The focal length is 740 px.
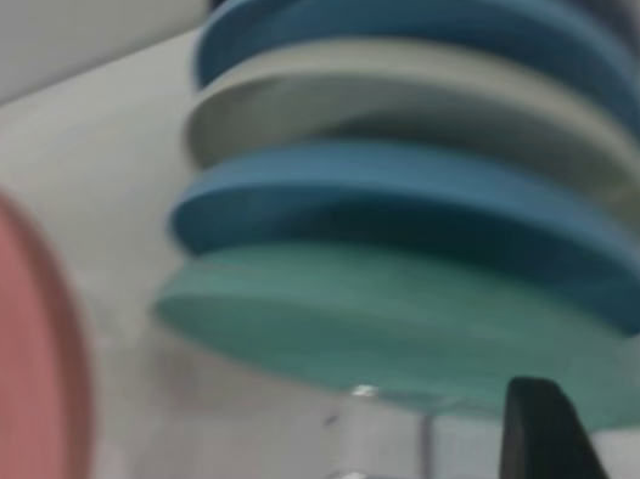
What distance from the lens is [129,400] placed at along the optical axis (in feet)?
1.827

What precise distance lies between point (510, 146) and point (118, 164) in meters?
0.458

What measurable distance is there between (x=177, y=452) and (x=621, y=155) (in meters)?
0.373

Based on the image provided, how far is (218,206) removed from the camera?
0.257m

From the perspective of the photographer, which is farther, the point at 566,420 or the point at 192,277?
the point at 192,277

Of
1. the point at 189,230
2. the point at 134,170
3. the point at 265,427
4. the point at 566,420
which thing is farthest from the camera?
the point at 134,170

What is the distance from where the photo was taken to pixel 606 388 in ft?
0.804

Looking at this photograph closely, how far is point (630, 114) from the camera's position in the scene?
28.3 centimetres

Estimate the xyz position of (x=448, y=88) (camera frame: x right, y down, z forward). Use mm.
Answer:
(40, -47, 228)

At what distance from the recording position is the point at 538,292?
22.8cm

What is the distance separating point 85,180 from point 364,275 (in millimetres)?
508

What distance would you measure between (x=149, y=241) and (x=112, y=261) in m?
0.044

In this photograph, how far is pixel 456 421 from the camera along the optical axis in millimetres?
391

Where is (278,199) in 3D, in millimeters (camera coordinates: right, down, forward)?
(-14, -13, 238)

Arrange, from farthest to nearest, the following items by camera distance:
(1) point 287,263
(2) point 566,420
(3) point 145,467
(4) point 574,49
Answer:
(3) point 145,467, (4) point 574,49, (1) point 287,263, (2) point 566,420

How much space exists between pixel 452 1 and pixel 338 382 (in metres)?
0.192

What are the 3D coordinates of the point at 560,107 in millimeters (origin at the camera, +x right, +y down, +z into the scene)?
(75, -41, 232)

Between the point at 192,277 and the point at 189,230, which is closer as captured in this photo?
the point at 192,277

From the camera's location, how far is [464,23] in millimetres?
252

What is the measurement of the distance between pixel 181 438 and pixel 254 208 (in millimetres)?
311

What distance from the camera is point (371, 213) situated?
227 mm

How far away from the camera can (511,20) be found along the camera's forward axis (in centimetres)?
24.7

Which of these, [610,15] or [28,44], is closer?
[610,15]
